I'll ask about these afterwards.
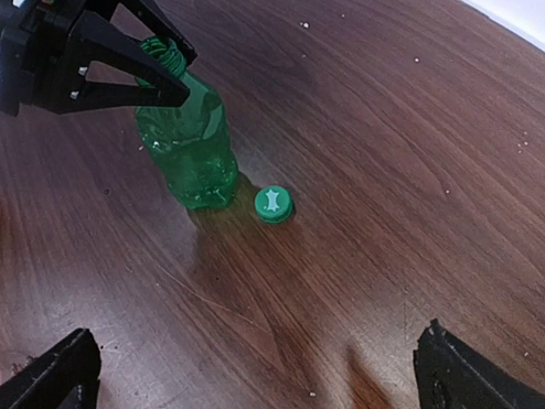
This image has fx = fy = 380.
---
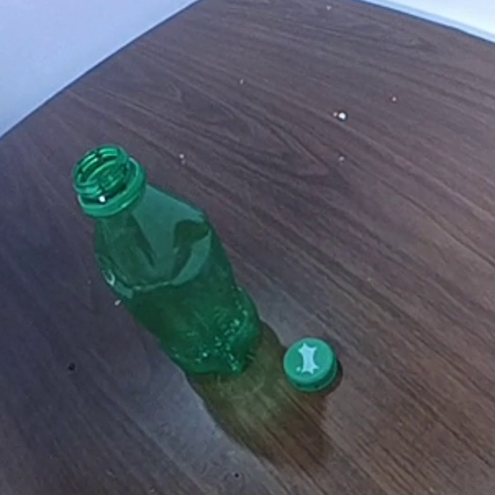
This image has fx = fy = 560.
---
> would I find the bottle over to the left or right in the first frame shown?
Left.
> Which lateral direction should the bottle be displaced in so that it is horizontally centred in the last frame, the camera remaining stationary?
Right.
